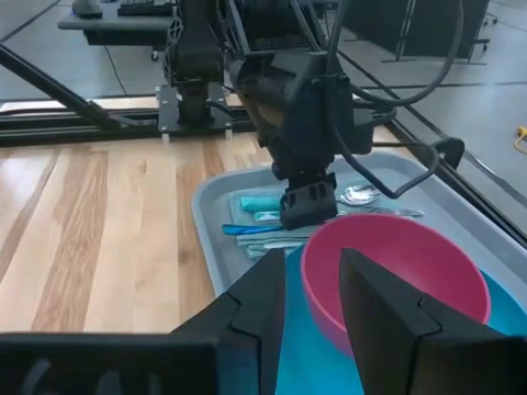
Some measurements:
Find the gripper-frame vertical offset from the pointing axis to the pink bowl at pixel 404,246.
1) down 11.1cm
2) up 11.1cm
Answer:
1
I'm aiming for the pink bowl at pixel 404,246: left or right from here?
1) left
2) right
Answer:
2
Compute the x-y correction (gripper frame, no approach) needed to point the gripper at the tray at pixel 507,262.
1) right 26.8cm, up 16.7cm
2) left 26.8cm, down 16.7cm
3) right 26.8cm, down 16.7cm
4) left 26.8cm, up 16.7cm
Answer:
3
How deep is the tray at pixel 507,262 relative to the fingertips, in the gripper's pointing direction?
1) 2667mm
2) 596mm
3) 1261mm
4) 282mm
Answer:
4
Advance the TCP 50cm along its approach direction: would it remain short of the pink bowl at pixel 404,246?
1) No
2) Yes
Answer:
1
